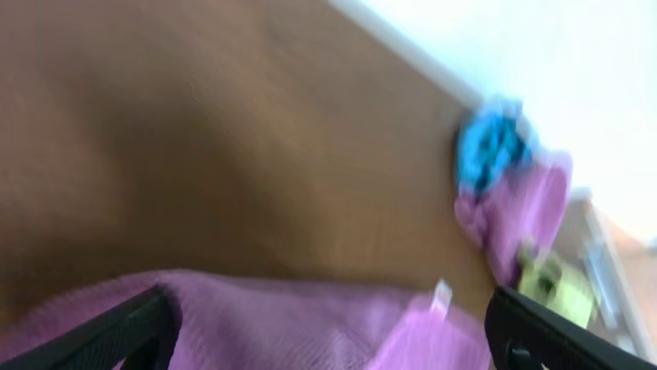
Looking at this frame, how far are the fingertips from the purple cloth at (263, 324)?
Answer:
around 9.9 centimetres
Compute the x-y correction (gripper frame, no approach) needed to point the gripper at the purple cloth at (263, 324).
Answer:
left by 3.5 centimetres, down by 7.3 centimetres
